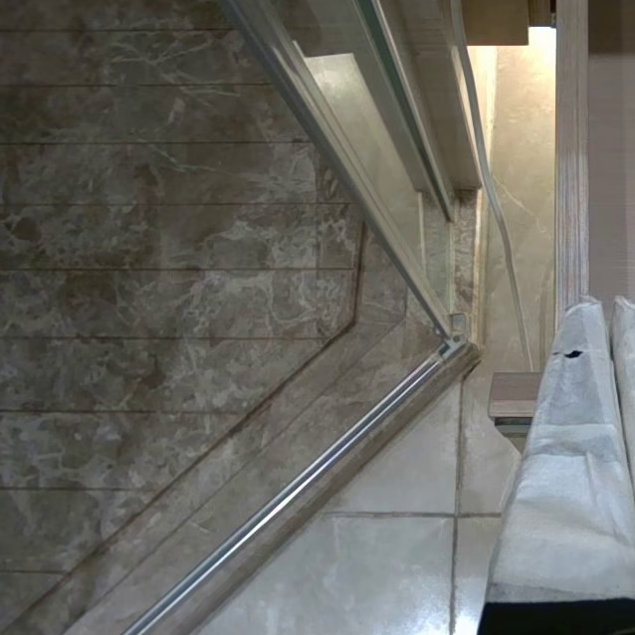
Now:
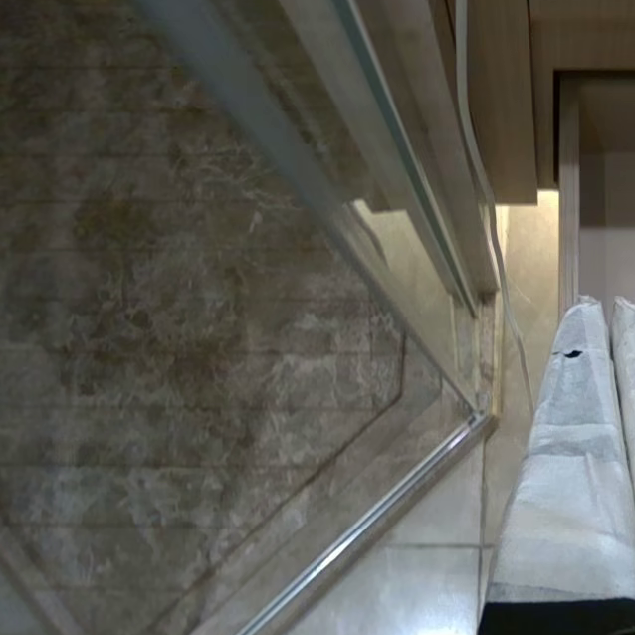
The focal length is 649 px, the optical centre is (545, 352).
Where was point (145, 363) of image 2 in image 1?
[29, 283]
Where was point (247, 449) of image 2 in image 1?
[154, 390]
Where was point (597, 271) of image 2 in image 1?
[612, 120]
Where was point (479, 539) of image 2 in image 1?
[454, 506]
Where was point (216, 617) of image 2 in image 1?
[104, 606]
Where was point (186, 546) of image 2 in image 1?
[70, 515]
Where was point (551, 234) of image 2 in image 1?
[549, 126]
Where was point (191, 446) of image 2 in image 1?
[83, 386]
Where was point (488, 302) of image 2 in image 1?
[467, 201]
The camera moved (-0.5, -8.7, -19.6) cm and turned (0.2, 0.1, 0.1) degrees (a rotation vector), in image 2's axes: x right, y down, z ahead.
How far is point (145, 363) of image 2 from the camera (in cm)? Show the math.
In image 1: (29, 283)
Lens distortion: small
Without the rotation = (29, 283) rotated by (-0.2, -0.1, -0.1) degrees = (27, 286)
Shift in x = 27 - 145 = -118 px
Pixels from centre = 27 - 545 = -518 px
Depth = (focal length × move right - pixels from centre × move ahead) / shift = (649 × (-0.5) - (-518) × (-19.6)) / (-118) = (-324.5 - 10152.8) / (-118) = -10477.3 / (-118) = 88.8 cm
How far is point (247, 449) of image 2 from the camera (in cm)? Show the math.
In image 1: (154, 390)
Lens distortion: small
Without the rotation = (154, 390) rotated by (-0.2, -0.1, -0.1) degrees = (152, 393)
Shift in x = 152 - 247 = -95 px
Pixels from centre = 152 - 545 = -393 px
Depth = (focal length × move right - pixels from centre × move ahead) / shift = (649 × (-0.5) - (-393) × (-19.6)) / (-95) = (-324.5 - 7702.8) / (-95) = -8027.3 / (-95) = 84.5 cm
